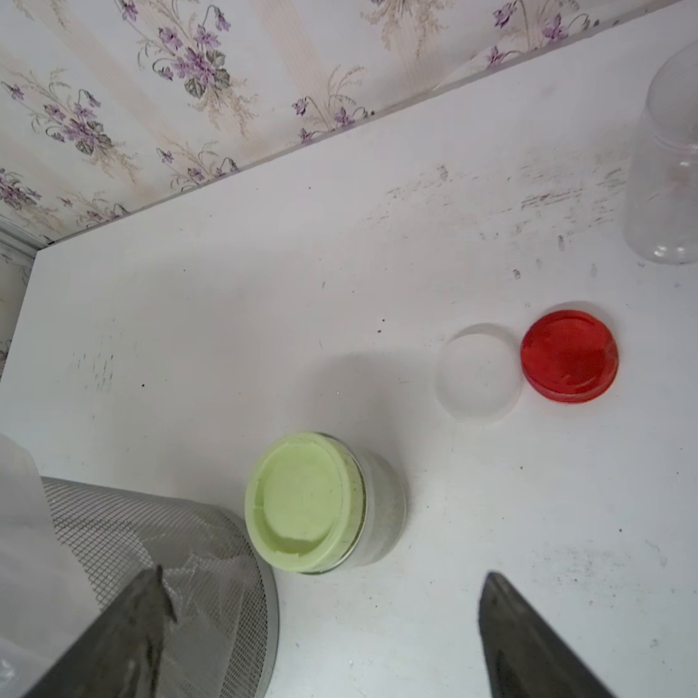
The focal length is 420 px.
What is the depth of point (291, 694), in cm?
34.0
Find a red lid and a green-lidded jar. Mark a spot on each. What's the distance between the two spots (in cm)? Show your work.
Red lid: pixel (567, 352), depth: about 31.0 cm
Green-lidded jar: pixel (323, 494), depth: about 26.5 cm
Gap across the image: about 19.7 cm
Depth gap = 31.0 - 26.5 = 4.5 cm
Distance = sqrt(gap across the image^2 + depth gap^2) = sqrt(19.7^2 + 4.5^2) = 20.2 cm
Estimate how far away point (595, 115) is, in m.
0.365
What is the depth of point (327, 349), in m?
0.422
